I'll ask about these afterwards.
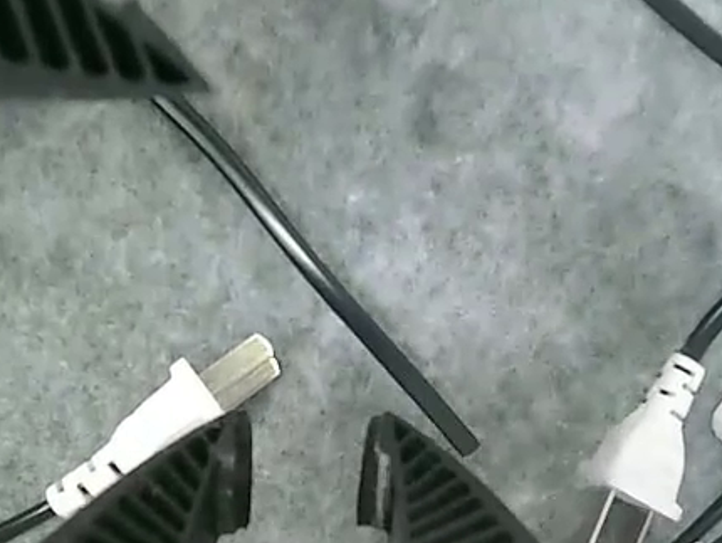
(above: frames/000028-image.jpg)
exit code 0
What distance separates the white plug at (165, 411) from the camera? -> The white plug at (165, 411) lies at roughly 15.1 centimetres from the camera.
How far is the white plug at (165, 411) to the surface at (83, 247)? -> Taking depth into account, the white plug at (165, 411) and the surface at (83, 247) are 3.9 centimetres apart.
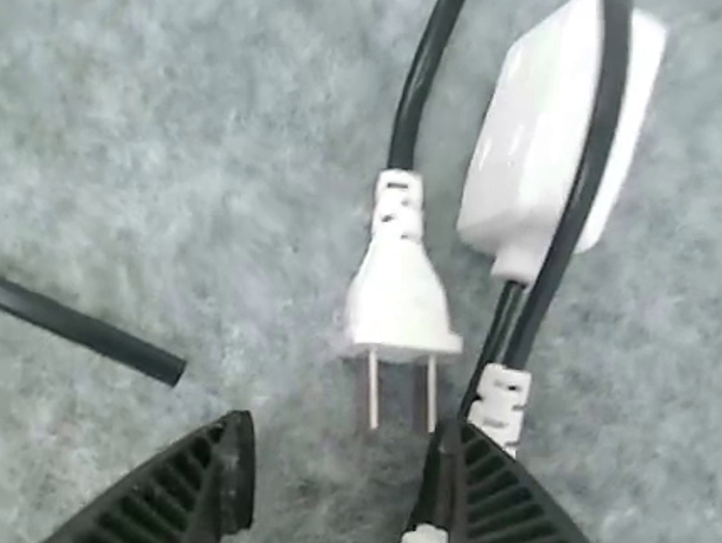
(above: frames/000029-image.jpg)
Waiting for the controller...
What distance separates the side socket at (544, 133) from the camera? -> The camera's distance to the side socket at (544, 133) comes out to 14.0 centimetres.
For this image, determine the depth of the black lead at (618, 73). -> Along the camera's viewing axis, the black lead at (618, 73) is 13.4 centimetres out.
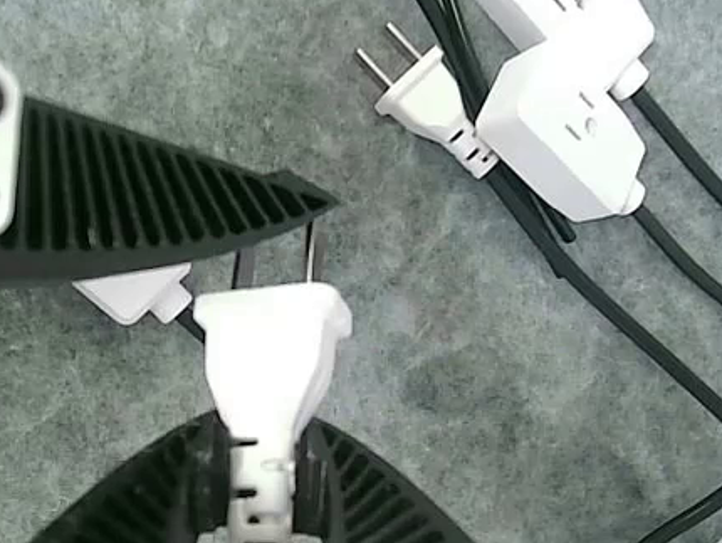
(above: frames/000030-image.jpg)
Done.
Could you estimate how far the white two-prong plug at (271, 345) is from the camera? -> The white two-prong plug at (271, 345) has a depth from the camera of 11.4 centimetres.
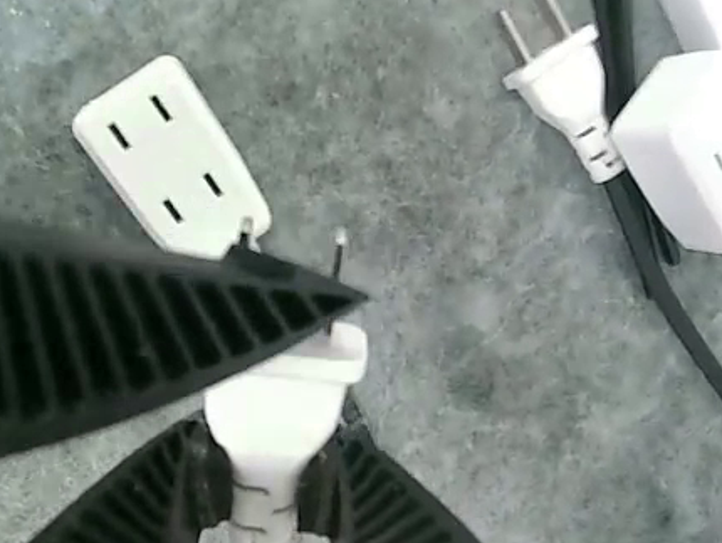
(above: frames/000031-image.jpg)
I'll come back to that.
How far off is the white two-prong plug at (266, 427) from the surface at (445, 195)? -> The distance separating the surface at (445, 195) and the white two-prong plug at (266, 427) is roughly 11.5 centimetres.
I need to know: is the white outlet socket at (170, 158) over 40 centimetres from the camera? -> no
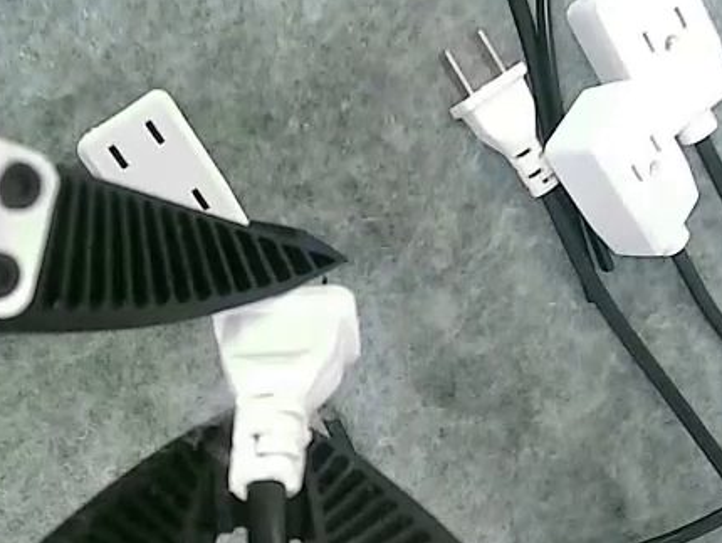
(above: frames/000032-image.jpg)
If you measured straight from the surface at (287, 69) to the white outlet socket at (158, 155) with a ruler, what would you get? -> The surface at (287, 69) and the white outlet socket at (158, 155) are 5.2 centimetres apart.
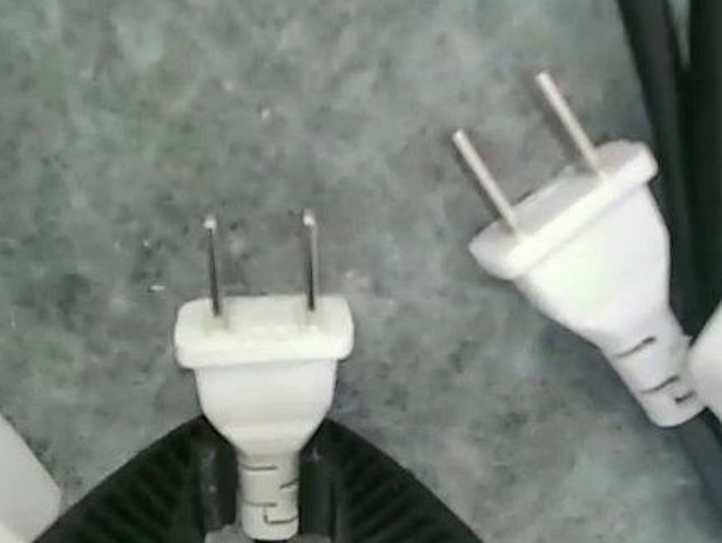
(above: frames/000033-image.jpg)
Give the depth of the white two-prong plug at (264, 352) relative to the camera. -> The camera sees the white two-prong plug at (264, 352) at a depth of 10.6 centimetres.
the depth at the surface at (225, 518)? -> The surface at (225, 518) has a depth from the camera of 11.3 centimetres.
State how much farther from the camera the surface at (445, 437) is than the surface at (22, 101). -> The surface at (445, 437) is more remote from the camera than the surface at (22, 101) by 2.1 centimetres.
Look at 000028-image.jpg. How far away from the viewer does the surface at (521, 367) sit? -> The surface at (521, 367) appears at a camera distance of 18.0 centimetres.
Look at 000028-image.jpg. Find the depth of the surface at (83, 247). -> The surface at (83, 247) sits 15.7 centimetres from the camera.
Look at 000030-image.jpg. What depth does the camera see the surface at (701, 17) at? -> Measured from the camera, the surface at (701, 17) is 25.4 centimetres away.
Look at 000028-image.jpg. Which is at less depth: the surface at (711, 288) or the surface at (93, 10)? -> Checking the surface at (711, 288) against the surface at (93, 10), the one with less depth is the surface at (93, 10).
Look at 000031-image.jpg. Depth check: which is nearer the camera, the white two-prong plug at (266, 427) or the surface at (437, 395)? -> Of the white two-prong plug at (266, 427) and the surface at (437, 395), the one in front from the camera's view is the white two-prong plug at (266, 427).
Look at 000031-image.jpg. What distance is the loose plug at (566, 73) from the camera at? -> From the lens, the loose plug at (566, 73) is about 20.5 centimetres away.
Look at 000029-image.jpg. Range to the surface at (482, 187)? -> In camera coordinates, the surface at (482, 187) has a depth of 15.4 centimetres.
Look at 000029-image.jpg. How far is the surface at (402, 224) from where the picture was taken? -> Relative to the camera, the surface at (402, 224) sits at a depth of 15.0 centimetres.
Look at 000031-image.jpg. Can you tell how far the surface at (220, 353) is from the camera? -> The surface at (220, 353) is at a depth of 9.8 centimetres.
